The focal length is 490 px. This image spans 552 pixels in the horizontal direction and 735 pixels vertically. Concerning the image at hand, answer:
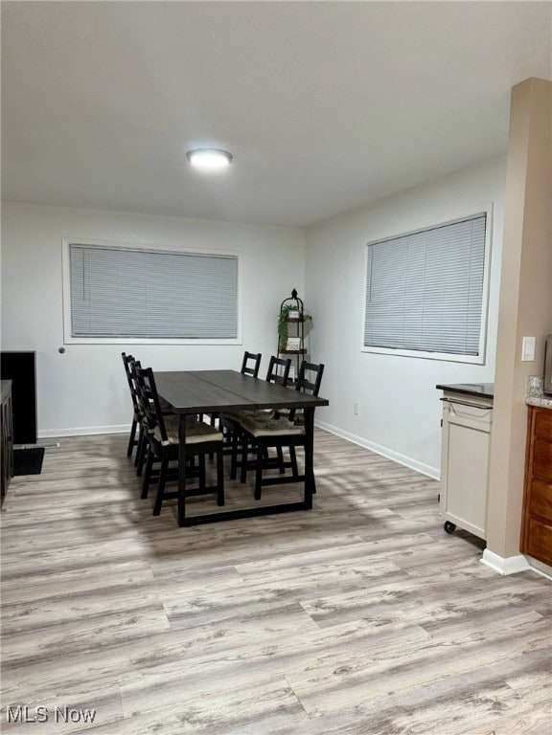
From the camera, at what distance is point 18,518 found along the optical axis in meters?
3.22

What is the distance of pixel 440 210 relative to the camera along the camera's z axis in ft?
13.5

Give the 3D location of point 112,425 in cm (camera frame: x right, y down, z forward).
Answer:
(-191, 68, 575)

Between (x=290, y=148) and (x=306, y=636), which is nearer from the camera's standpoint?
(x=306, y=636)

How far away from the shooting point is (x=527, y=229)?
2.48 metres

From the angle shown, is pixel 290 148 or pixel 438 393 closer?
pixel 290 148

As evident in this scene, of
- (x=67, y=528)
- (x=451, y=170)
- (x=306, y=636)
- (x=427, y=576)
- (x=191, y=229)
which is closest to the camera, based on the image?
(x=306, y=636)

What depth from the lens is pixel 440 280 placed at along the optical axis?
163 inches

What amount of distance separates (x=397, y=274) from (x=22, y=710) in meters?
4.16

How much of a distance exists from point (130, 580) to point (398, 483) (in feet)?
7.70

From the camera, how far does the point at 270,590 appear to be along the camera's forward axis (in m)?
2.42

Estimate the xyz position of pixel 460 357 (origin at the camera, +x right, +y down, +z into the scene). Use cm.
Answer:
(147, -8, 392)

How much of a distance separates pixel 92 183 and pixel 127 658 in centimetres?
388

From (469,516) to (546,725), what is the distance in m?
1.35

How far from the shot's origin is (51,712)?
1.65 metres

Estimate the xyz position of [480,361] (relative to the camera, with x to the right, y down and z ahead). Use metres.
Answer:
(1.55, -0.05, 3.72)

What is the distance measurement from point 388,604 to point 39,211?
5.12 meters

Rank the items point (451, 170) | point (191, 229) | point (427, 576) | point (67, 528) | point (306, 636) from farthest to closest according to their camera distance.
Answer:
point (191, 229), point (451, 170), point (67, 528), point (427, 576), point (306, 636)

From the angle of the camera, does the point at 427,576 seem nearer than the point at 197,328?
Yes

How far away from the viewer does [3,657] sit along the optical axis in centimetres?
190

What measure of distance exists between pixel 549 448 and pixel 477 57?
1913 mm

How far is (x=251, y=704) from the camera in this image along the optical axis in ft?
5.54

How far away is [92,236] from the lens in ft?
18.1
